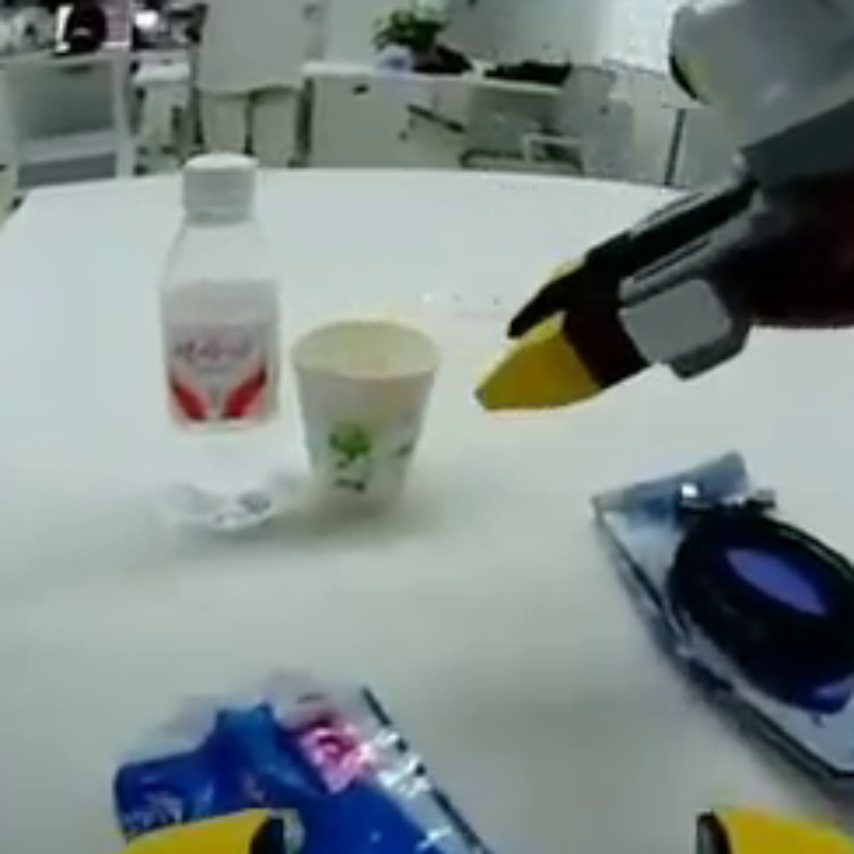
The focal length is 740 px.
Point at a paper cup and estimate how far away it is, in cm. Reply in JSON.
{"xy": [362, 463], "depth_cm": 36.2}
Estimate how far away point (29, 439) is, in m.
0.394
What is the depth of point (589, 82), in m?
2.964
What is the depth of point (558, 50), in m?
4.257
